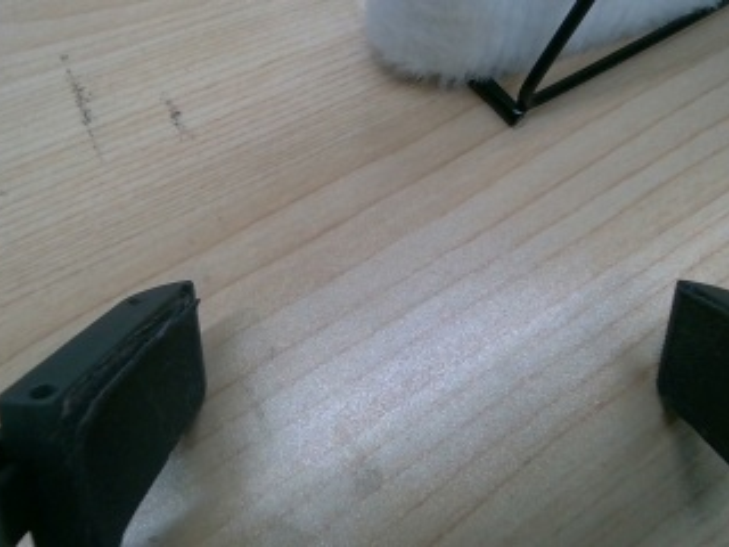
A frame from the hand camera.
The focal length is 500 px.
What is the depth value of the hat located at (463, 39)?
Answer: ~11.9 centimetres
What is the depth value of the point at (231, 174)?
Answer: ~12.3 centimetres
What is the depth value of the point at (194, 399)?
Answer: ~9.3 centimetres
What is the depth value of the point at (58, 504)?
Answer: ~5.7 centimetres
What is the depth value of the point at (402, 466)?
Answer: ~9.3 centimetres
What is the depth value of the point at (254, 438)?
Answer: ~9.6 centimetres
